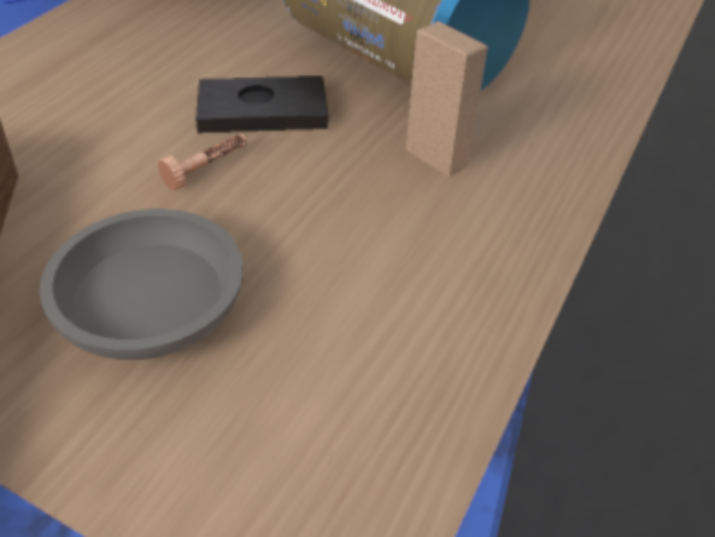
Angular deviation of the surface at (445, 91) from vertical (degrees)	0
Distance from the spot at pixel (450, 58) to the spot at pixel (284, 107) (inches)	3.6
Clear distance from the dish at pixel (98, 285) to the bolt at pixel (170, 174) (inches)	1.0
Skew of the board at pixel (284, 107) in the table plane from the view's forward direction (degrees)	82
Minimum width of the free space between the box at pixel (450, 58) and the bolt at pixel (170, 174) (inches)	2.8
